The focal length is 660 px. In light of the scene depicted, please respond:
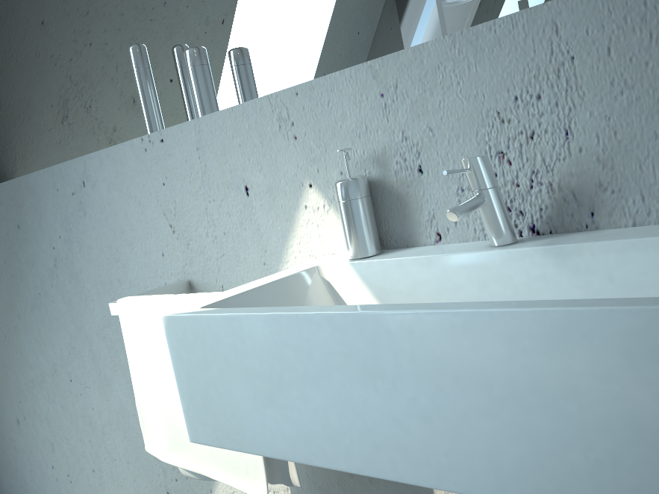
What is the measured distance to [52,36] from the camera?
2.00 m

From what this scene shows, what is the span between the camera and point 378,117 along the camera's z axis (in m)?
1.15

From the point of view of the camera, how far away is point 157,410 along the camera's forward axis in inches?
56.6

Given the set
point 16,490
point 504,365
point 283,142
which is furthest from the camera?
point 16,490

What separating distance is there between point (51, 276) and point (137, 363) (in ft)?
2.55

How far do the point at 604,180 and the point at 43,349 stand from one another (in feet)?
6.26

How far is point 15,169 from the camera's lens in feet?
7.66

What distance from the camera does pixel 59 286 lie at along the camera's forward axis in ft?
6.74

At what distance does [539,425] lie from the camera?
63cm

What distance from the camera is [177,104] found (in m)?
1.69

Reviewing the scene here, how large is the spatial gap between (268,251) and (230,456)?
0.42 meters

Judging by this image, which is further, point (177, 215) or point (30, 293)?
point (30, 293)

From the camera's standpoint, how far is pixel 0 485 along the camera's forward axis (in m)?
2.75

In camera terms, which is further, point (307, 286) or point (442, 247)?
point (307, 286)

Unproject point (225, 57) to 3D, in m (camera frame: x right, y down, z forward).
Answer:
(-0.24, -0.44, 1.54)

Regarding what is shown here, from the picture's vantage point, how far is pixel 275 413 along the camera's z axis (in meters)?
0.88

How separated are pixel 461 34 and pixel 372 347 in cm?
55

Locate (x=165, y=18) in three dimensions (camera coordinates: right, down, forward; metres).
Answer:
(-0.41, -0.57, 1.65)

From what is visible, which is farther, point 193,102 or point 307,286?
point 193,102

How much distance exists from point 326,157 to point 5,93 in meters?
1.53

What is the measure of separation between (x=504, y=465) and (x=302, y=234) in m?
0.75

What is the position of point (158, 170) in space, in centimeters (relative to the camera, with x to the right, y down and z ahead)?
(-41, -18, 160)

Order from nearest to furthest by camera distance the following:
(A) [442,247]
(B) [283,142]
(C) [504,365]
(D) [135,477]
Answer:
(C) [504,365] < (A) [442,247] < (B) [283,142] < (D) [135,477]
